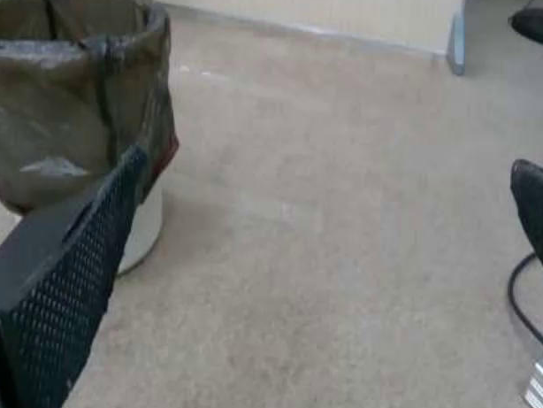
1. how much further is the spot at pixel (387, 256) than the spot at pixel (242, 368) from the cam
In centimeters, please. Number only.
15.5
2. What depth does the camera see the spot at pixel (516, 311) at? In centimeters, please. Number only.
59.5
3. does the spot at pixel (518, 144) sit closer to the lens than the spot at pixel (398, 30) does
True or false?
true
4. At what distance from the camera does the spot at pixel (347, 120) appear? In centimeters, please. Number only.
102.9
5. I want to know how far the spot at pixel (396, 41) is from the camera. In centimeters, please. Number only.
143.2
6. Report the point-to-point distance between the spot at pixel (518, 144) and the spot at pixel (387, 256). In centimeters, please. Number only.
52.6
